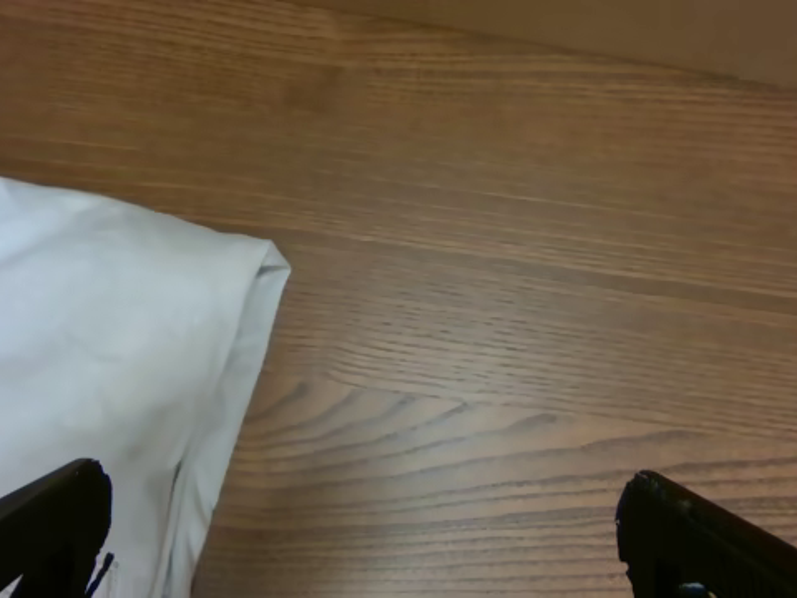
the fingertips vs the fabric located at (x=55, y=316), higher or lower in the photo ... lower
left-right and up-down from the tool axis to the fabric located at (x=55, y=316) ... 15.1 cm to the left, 4.9 cm down
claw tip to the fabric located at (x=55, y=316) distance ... 22.4 cm
